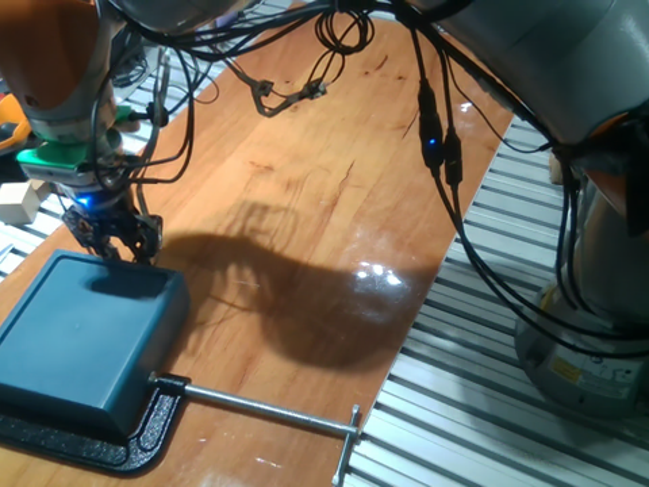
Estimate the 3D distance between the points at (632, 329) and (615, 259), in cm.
7.7
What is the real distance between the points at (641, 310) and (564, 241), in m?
0.113
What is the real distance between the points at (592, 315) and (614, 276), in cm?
5.0
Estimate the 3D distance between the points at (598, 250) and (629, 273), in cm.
3.9
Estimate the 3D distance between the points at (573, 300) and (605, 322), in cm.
3.9
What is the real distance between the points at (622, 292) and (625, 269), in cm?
2.5
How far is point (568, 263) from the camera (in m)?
0.704
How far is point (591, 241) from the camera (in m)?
0.684
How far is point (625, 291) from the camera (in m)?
0.659
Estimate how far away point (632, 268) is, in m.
0.660
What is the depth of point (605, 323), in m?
0.677
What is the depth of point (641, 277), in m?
0.656
